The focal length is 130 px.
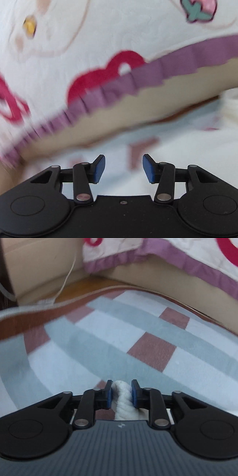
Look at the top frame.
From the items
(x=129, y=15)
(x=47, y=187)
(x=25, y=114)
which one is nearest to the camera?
(x=47, y=187)

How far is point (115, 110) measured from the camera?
1.023 ft

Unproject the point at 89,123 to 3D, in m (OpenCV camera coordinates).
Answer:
(-0.078, 0.011, 0.356)

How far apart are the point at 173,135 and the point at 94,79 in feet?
0.615

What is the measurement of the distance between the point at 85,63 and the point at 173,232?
0.865ft

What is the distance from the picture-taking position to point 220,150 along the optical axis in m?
0.167

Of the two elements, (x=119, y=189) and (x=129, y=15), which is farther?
(x=119, y=189)

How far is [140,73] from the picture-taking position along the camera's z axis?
0.237 m

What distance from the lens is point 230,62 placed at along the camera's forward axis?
0.175 meters

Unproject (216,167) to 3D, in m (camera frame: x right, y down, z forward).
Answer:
(0.144, 0.069, 0.157)

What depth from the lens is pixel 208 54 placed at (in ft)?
0.587

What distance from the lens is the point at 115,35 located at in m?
0.195

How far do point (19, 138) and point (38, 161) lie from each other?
150 millimetres

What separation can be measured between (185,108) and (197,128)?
65 millimetres

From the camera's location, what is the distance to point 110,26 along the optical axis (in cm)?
18.4

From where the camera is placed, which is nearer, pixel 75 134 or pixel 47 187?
pixel 47 187

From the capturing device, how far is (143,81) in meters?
0.249

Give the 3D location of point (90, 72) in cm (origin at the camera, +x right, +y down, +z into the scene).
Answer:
(-5.4, -8.9, 25.1)

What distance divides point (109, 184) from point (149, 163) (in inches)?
7.55

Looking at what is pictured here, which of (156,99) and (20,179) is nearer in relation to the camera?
(156,99)

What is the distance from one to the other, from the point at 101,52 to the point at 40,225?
0.798ft

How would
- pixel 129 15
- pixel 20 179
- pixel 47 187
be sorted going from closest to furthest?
pixel 47 187, pixel 129 15, pixel 20 179

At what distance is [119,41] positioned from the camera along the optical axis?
202mm
